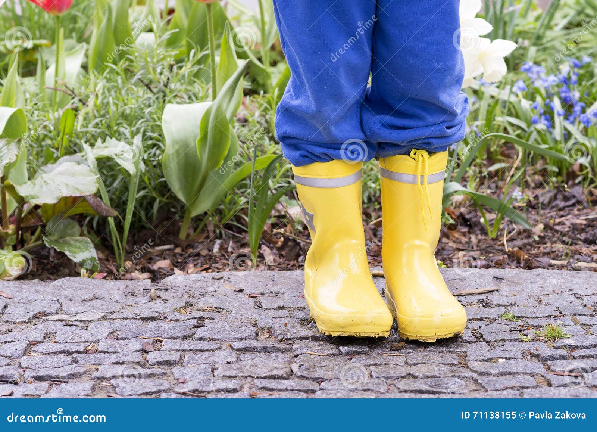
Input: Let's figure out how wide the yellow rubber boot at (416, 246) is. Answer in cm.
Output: 6.4 cm
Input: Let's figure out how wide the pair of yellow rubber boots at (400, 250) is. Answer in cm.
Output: 16.1 cm
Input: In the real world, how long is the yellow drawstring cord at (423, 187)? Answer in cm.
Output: 9.4 cm
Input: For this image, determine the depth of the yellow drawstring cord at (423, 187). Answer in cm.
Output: 110.7 cm
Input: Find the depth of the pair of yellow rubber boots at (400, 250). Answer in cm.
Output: 113.1 cm
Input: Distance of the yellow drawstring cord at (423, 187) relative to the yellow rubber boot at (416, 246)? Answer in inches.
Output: 2.9 in
